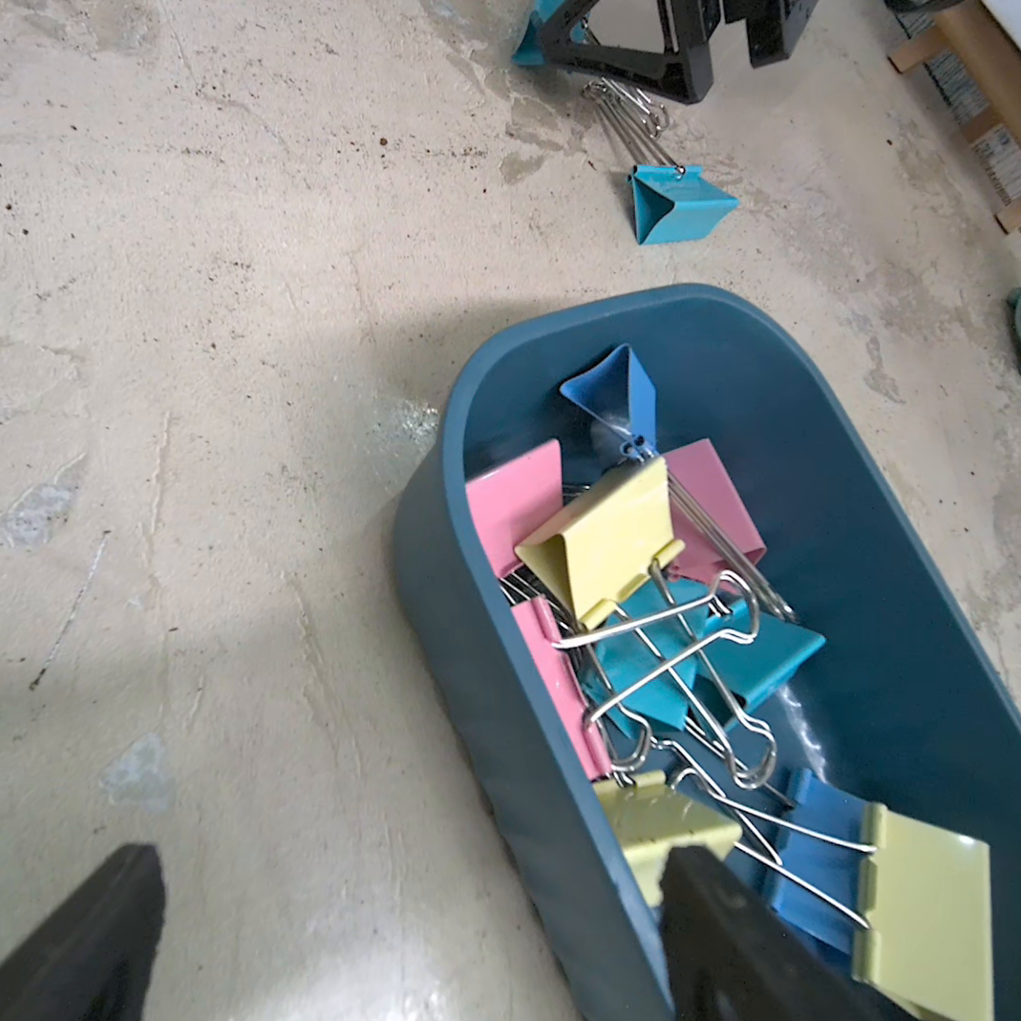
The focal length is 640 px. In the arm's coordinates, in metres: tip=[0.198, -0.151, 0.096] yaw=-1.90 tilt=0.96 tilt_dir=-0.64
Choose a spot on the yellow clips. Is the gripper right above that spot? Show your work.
Yellow clips: at (610, 543)
Where the gripper would land: (302, 856)
Offset right in the picture ≈ 0.079 m
Offset up in the picture ≈ 0.080 m
Picture right, in the arm's axes = (cos(yaw), sin(yaw)) = (cos(-1.90), sin(-1.90)) = (-0.323, -0.946)
Picture up, in the arm's axes = (-sin(yaw), cos(yaw)) = (0.946, -0.323)
Move = offset right · picture right + offset up · picture up = 0.079 · (-0.323, -0.946) + 0.080 · (0.946, -0.323) = (0.050, -0.101) m
Goal = tip + move = (0.198, -0.151) + (0.050, -0.101) = (0.248, -0.252) m
Length of the move = √(0.050² + (-0.101)²) = 0.113 m
Lined up (within 0.02 m)? 0.113 ≥ 0.02, so no
